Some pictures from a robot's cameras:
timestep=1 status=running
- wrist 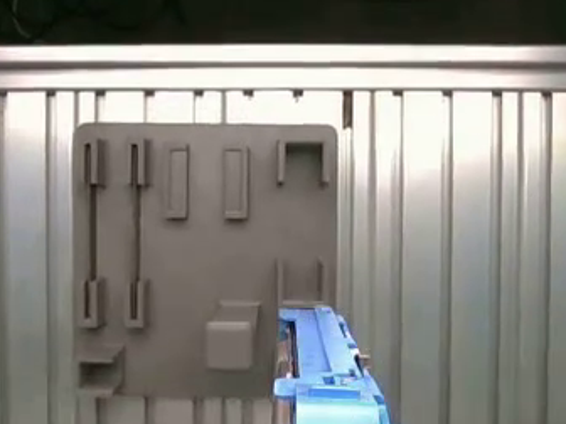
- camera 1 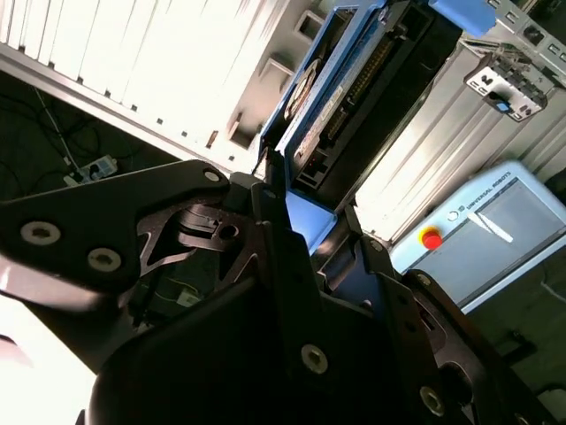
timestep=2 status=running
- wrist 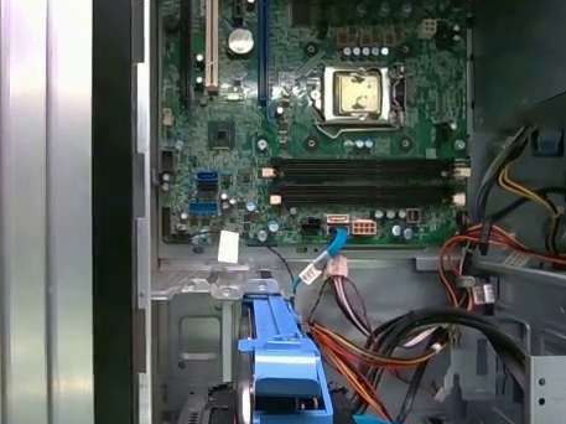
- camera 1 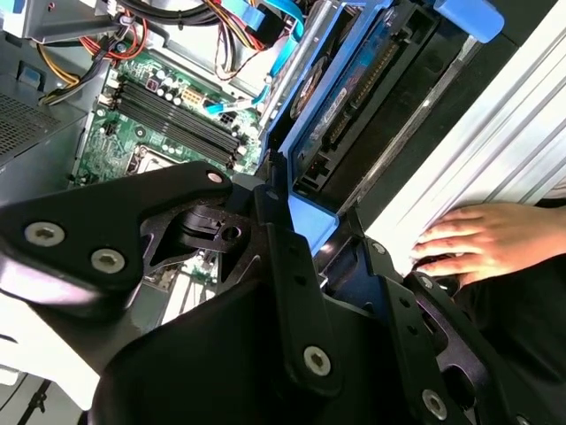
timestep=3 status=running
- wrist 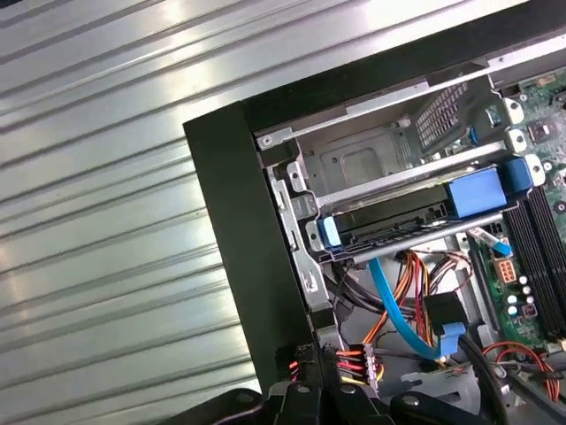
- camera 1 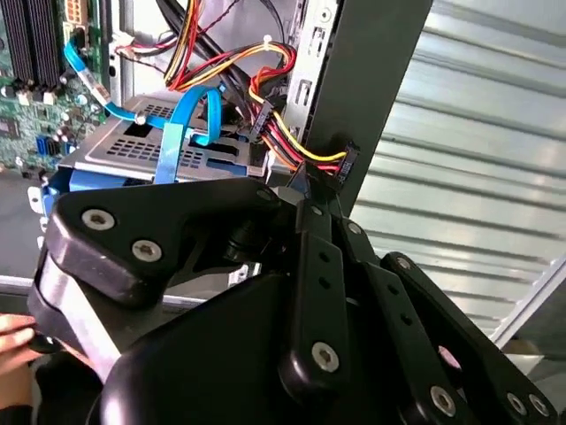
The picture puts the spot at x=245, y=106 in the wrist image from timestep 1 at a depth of 53.6cm.
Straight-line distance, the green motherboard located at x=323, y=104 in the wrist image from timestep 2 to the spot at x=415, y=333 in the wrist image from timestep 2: 19.4cm.
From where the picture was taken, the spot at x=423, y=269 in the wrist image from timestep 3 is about 27.8cm away.
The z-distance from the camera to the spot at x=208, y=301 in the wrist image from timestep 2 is 40.1cm.
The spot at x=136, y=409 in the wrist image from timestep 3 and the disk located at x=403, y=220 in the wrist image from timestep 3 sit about 35.1cm from each other.
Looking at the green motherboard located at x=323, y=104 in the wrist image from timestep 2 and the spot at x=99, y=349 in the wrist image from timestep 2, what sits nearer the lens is the spot at x=99, y=349 in the wrist image from timestep 2.
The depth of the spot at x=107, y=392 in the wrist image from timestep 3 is 37.7cm.
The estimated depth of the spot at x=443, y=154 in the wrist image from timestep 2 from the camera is 40.1cm.
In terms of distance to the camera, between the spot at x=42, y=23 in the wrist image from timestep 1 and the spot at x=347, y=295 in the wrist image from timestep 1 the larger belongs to the spot at x=42, y=23 in the wrist image from timestep 1.
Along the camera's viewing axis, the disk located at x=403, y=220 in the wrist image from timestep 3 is 19.7cm out.
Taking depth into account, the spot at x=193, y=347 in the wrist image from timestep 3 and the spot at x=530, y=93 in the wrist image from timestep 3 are 41.2cm apart.
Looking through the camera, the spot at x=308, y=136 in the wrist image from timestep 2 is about 39.4cm away.
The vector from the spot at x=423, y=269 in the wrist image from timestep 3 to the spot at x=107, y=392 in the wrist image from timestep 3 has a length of 35.2cm.
